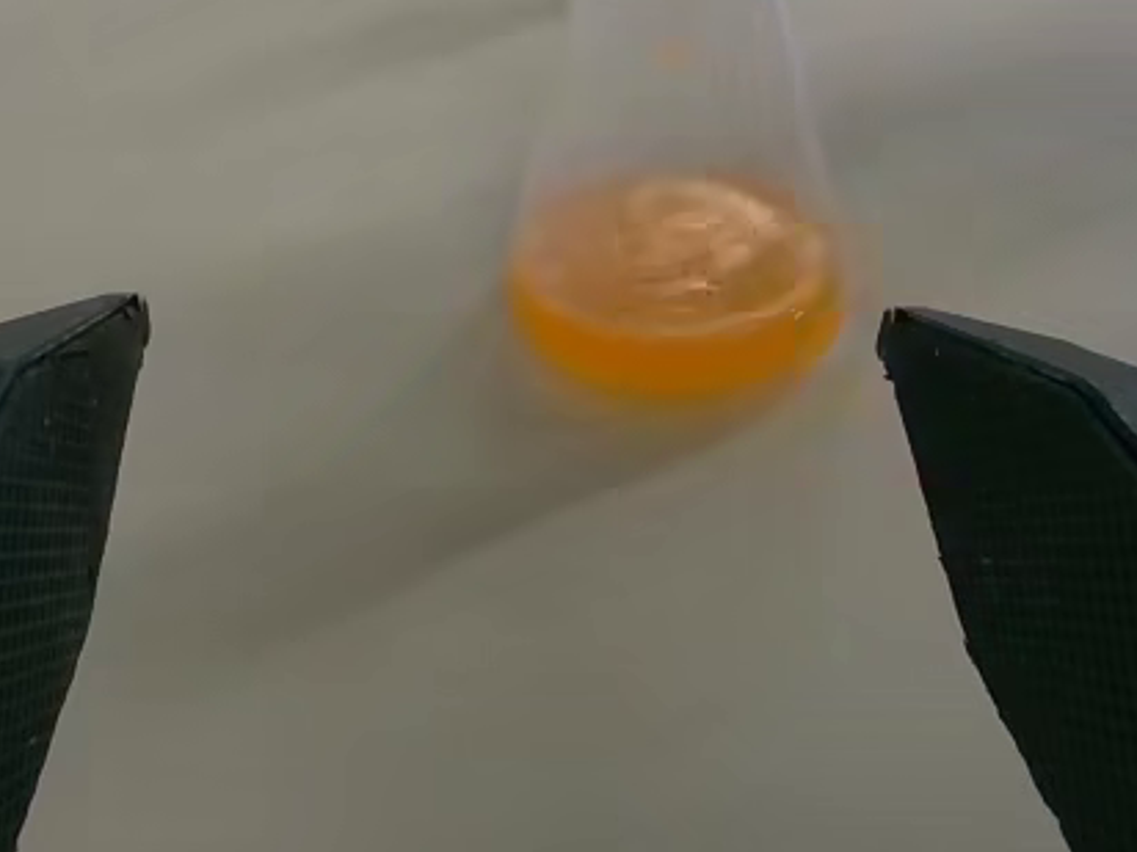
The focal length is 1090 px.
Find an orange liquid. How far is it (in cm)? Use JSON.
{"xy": [671, 288], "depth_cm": 25.2}
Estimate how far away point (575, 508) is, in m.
0.238
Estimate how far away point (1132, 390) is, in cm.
7.3
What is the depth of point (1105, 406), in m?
0.072
